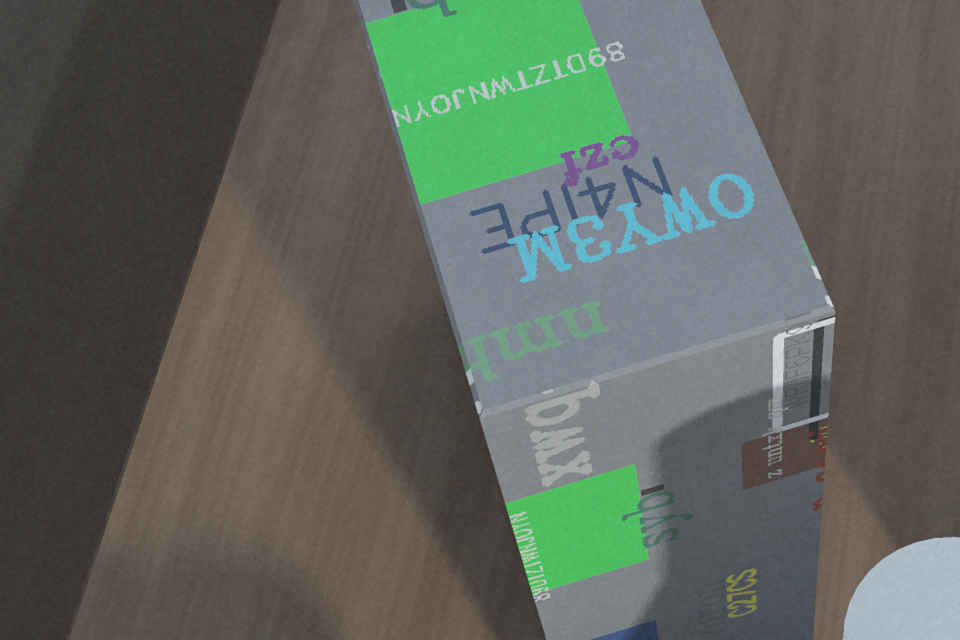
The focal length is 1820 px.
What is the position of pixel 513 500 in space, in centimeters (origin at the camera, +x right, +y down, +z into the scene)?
(0.5, 2.9, 29.0)

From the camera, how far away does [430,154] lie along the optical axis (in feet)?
0.944

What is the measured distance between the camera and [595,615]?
1.120 ft

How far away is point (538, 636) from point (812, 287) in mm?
243

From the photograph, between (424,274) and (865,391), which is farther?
(424,274)

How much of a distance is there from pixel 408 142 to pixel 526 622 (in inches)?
9.13

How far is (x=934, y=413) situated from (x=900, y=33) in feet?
0.438

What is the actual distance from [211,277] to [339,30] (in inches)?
3.93

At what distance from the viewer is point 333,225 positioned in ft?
1.853

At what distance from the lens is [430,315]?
0.544 meters

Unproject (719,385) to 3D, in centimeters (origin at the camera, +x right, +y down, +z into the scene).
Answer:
(3.6, 1.0, 27.5)

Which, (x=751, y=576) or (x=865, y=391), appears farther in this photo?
(x=865, y=391)

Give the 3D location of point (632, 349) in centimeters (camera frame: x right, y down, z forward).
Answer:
(2.2, 0.4, 26.6)

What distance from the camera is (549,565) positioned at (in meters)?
0.316

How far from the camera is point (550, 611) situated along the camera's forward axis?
0.334 metres

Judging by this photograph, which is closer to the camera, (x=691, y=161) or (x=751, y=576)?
(x=691, y=161)

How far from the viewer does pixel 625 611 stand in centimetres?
34.4

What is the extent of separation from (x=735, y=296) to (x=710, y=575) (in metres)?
0.089

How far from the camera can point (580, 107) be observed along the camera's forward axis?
28.8cm

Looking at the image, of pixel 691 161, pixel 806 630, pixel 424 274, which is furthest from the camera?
pixel 424 274

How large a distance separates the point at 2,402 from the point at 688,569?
1.509 ft

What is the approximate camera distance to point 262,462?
0.527 m

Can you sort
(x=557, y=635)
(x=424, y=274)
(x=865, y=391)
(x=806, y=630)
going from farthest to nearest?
(x=424, y=274)
(x=865, y=391)
(x=806, y=630)
(x=557, y=635)
